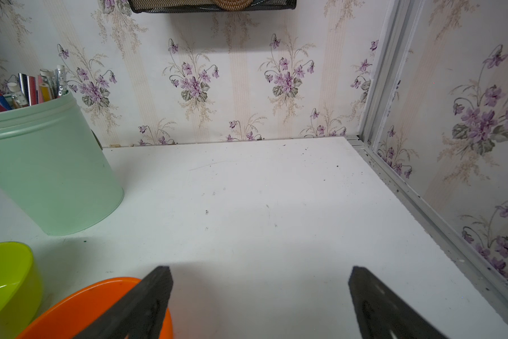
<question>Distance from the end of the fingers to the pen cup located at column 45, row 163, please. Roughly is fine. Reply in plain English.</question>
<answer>The Euclidean distance from the gripper fingertips to the pen cup located at column 45, row 163 is 0.27 m.</answer>
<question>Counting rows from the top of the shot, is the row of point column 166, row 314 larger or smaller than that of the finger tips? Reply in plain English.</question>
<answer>The row number is larger for point column 166, row 314.</answer>
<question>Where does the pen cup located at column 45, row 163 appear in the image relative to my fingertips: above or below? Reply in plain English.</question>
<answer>In the image, the pen cup located at column 45, row 163 is above the fingertips.</answer>
